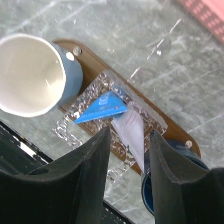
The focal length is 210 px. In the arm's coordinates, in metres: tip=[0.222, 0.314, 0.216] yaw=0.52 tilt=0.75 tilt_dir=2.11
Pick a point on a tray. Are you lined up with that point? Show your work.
Tray: at (90, 65)
Where the gripper would land, going straight down: (137, 101)
Error right in the image ~ -0.068 m
Error up in the image ~ 0.058 m
Image right, in the arm's axes = (cos(yaw), sin(yaw)) = (cos(0.52), sin(0.52)) = (0.868, 0.497)
Image up, in the arm's axes = (-sin(yaw), cos(yaw)) = (-0.497, 0.868)
Move = error right * image right + error up * image up = -0.068 * (0.868, 0.497) + 0.058 * (-0.497, 0.868) = (-0.088, 0.017) m
New position = tip + move = (0.222, 0.314) + (-0.088, 0.017) = (0.134, 0.331) m
Distance to move = sqrt((-0.088)**2 + 0.017**2) = 0.090 m
Lined up (within 0.02 m)? 0.090 >= 0.02, so no
